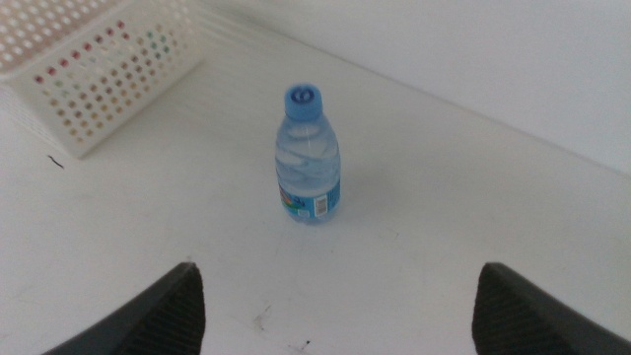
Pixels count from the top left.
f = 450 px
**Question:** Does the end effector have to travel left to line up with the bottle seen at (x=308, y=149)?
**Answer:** Yep.

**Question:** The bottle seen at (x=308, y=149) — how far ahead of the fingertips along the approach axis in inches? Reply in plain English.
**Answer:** Estimated 10.7 inches.

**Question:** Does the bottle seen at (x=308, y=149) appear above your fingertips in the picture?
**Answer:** Yep.

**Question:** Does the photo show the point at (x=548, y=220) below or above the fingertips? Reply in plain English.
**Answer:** The point at (x=548, y=220) appears above the fingertips in the photo.

